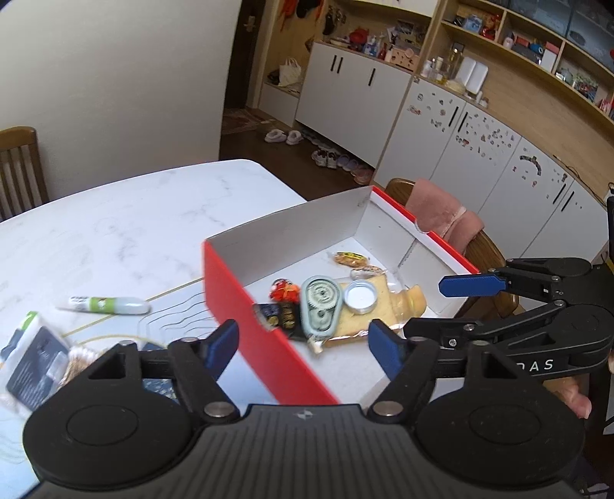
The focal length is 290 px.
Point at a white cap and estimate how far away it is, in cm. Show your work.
Location: (360, 295)
Edge pixels: (343, 297), (377, 297)
Size in the image = 377 - 343 = 34 px
True size ~ 4.1 cm
Distance = focal length * true size / size in the image = 290 * 4.1 / 34 = 35.0 cm
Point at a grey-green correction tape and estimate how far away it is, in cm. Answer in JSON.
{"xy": [320, 307], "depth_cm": 32.4}
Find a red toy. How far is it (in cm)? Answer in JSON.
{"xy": [284, 289], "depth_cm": 35.9}
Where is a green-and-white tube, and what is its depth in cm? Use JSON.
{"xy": [107, 305], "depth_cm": 28.3}
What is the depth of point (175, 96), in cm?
99.6
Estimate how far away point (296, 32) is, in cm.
221.7
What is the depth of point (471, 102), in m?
1.369
